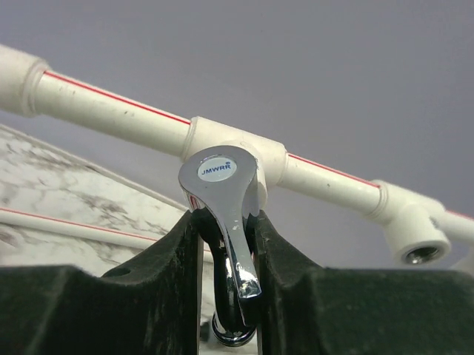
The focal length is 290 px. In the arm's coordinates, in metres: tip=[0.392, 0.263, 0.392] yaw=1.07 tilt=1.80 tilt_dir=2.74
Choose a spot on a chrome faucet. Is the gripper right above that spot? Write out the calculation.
Chrome faucet: pixel (218, 177)
Spot straight below the gripper: (227, 217)
Offset right in the picture ≈ -0.013 m
Offset up in the picture ≈ 0.004 m
Picture right, in the arm's axes = (cos(yaw), sin(yaw)) = (cos(1.07), sin(1.07)) = (0.480, 0.877)
Picture up, in the arm's axes = (-sin(yaw), cos(yaw)) = (-0.877, 0.480)
Move = offset right × picture right + offset up × picture up = -0.013 × (0.480, 0.877) + 0.004 × (-0.877, 0.480) = (-0.010, -0.009) m
New position = tip + move = (0.392, 0.263) + (-0.010, -0.009) = (0.382, 0.254) m
Distance to move = √((-0.010)² + (-0.009)²) = 0.013 m
Lined up (within 0.02 m)? 0.013 < 0.02, so yes
